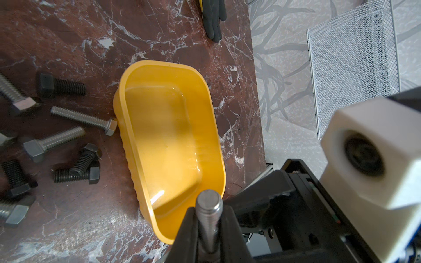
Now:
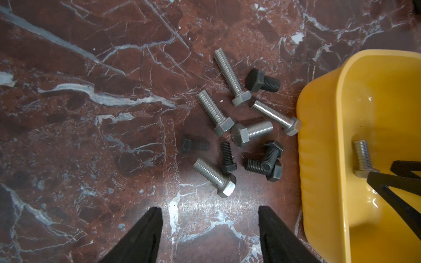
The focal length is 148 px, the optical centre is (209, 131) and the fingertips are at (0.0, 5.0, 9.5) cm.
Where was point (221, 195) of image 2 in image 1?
[8, 226]
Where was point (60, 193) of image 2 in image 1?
out of view
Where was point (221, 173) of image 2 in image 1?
[6, 200]
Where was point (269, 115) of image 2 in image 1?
[76, 119]
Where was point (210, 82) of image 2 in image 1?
out of view
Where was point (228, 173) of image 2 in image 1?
[21, 196]
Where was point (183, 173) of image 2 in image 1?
out of view
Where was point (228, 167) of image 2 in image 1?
[15, 190]
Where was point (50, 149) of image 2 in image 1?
out of view
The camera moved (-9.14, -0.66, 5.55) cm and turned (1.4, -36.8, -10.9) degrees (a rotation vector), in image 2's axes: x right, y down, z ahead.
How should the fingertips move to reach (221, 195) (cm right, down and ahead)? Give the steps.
Same point in image 1: (8, 226)
Lens distortion: small
Without the rotation = (8, 226) rotated by (-1.4, 36.8, 10.9) degrees = (156, 175)
Parallax in x = 156 - 221 = -65 px
Pixels from centre = 156 - 209 = -53 px
Depth = (focal length * move right - pixels from centre * move ahead) / parallax = (148 * (-9.14) - (-53) * 5.55) / (-65) = (-1352.72 - (-294.15)) / (-65) = -1058.57 / (-65) = 16.3 cm
Right of the camera ~ 1.3 cm
Down from the camera ~ 6.7 cm
From the fingertips = (right, down, depth) - fingertips = (1.3, 6.7, 16.3) - (0.0, 5.0, 9.5) = (1.3, 1.7, 6.8) cm
Would closing now pinch that exact spot? no
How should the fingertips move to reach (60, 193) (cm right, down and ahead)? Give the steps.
Same point in image 1: out of view, so can't triangulate
Depth by eye ~ 14.3 cm
Right of the camera ~ -14.5 cm
Down from the camera ~ 5.7 cm
From the fingertips = (right, down, depth) - fingertips = (-14.5, 5.7, 14.3) - (0.0, 5.0, 9.5) = (-14.5, 0.7, 4.8) cm
Would closing now pinch that exact spot? no
